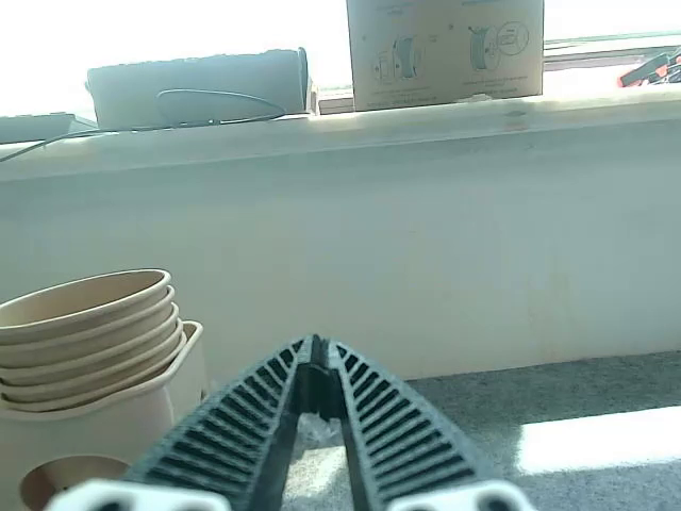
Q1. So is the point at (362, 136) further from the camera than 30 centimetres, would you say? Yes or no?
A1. Yes

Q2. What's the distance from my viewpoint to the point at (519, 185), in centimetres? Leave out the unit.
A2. 47.3

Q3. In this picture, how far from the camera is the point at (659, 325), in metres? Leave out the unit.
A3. 0.513

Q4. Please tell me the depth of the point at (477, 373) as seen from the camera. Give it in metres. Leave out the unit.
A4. 0.511

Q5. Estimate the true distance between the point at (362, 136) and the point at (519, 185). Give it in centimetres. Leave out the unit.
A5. 16.7

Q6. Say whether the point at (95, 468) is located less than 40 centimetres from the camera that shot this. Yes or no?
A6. Yes

